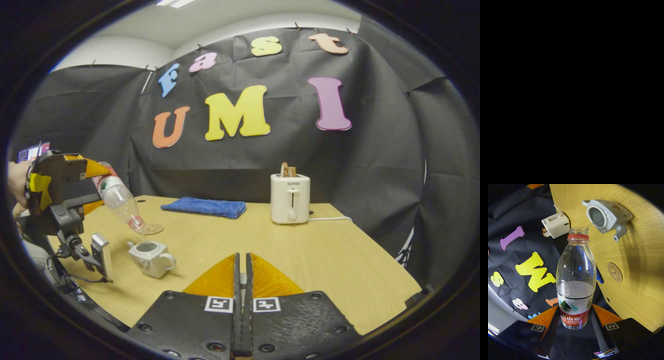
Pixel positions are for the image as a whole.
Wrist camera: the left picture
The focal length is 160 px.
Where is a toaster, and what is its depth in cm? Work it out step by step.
Location: (290, 198)
Endpoints: (270, 198), (309, 198)
Apparent span = 309 - 270 = 39 px
Actual span ≈ 12.3 cm
Depth = focal length × actual span / apparent span = 160 × 12.3 / 39 = 50.5 cm
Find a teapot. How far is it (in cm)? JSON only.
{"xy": [151, 256], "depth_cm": 19.7}
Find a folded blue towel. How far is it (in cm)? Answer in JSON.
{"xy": [204, 206], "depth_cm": 63.8}
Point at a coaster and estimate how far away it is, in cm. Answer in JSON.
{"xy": [151, 229], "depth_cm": 41.8}
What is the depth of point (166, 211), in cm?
62.6
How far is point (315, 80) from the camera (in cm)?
52.1
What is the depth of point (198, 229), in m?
0.461
